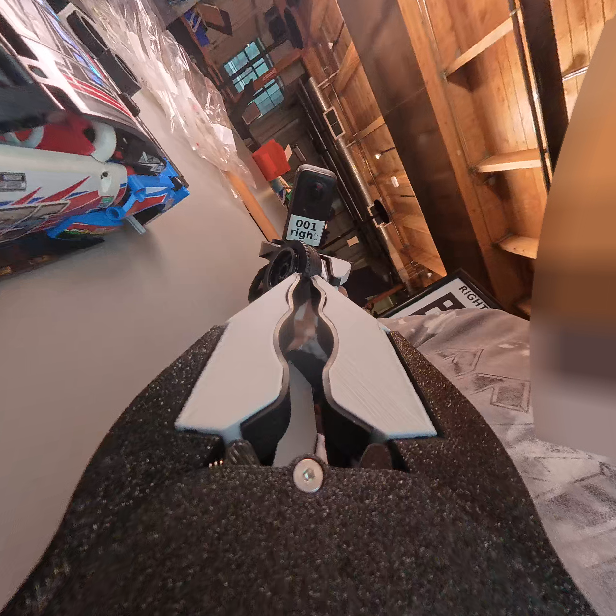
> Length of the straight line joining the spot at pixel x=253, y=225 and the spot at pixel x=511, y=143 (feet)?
Roughly 13.5 feet.
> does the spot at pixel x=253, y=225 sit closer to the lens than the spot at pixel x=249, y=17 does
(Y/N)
Y.
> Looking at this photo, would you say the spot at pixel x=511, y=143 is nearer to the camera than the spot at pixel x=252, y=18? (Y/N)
Y.
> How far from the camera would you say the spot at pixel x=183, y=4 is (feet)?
Roughly 1.6 feet.
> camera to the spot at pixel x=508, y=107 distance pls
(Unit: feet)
Roughly 9.9 feet.
